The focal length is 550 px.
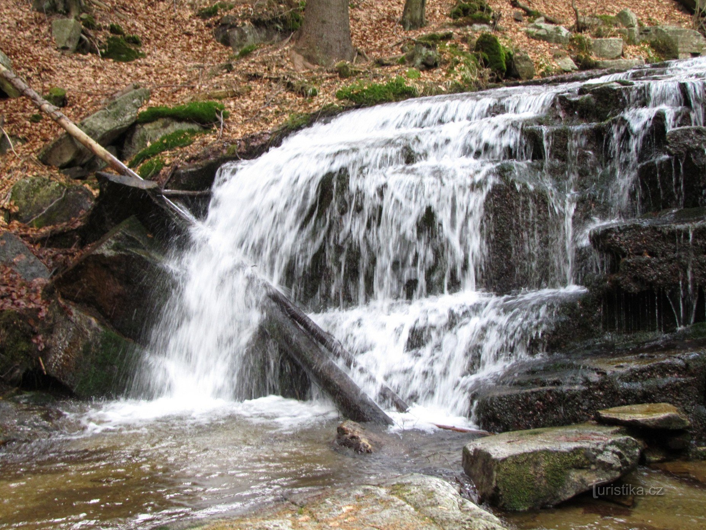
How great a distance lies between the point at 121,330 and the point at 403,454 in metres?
4.25

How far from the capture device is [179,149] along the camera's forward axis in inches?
399

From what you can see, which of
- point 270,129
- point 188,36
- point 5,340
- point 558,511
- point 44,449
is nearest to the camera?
point 558,511

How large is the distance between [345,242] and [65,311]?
11.6 ft

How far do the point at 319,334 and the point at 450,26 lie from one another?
12362mm

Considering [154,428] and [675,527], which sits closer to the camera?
[675,527]

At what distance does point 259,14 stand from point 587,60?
374 inches

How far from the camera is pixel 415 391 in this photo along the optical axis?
18.3 ft

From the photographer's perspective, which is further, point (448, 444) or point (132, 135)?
point (132, 135)

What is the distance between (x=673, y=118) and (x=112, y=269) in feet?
23.6

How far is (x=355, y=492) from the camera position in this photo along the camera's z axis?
2.93 metres

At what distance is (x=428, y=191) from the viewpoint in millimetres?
7048

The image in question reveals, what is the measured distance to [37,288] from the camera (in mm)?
7322

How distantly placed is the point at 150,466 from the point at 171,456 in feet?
0.88

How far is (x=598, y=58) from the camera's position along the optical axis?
14.9 metres

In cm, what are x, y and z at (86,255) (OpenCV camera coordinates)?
(-330, -11, 679)

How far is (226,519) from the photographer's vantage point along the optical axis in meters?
2.69

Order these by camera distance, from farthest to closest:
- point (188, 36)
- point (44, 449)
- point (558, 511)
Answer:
point (188, 36)
point (44, 449)
point (558, 511)

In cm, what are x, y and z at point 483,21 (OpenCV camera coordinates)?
(375, -698, 1584)

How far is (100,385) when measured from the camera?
20.8 ft

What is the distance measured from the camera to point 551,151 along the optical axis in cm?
717

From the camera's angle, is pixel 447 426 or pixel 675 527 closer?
pixel 675 527

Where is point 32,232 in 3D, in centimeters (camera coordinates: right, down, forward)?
(-508, -51, 870)
